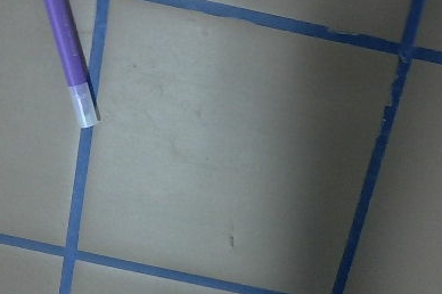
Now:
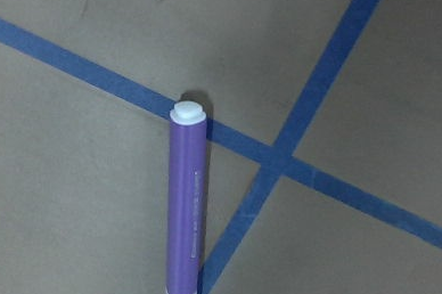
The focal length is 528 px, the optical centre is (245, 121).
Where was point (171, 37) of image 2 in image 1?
out of view
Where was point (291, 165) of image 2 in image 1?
out of view
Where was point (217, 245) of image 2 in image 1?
[92, 53]
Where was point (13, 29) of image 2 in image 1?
out of view
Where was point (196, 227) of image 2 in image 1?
[71, 36]
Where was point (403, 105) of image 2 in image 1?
out of view
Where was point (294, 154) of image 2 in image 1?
out of view
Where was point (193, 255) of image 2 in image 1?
[75, 57]
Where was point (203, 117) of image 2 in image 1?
out of view
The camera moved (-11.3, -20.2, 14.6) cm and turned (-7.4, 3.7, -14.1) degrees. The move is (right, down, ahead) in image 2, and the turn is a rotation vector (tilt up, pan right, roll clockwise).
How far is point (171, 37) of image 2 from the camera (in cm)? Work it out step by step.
Same point in image 1: out of view, so can't triangulate
Depth ≈ 22.1 cm
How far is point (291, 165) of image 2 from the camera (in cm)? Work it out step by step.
Same point in image 1: out of view, so can't triangulate
Depth ≈ 24.1 cm
